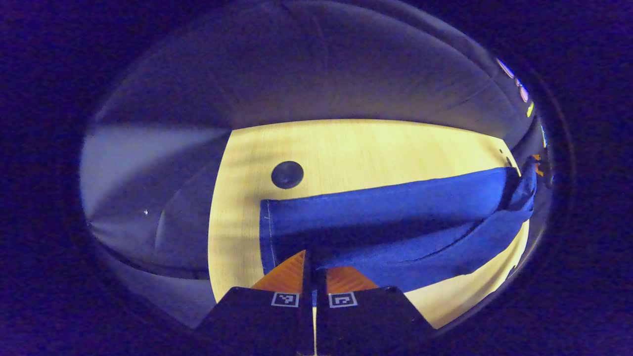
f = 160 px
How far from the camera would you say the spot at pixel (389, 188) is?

Along the camera's viewing axis, the spot at pixel (389, 188) is 209 mm out.

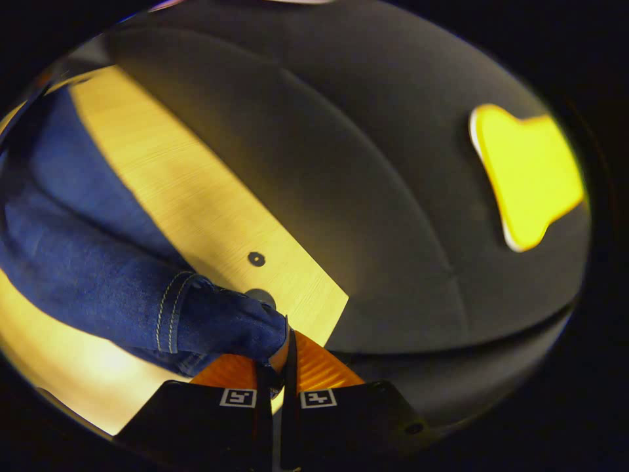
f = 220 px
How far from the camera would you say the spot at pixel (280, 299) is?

Along the camera's viewing axis, the spot at pixel (280, 299) is 320 mm out.

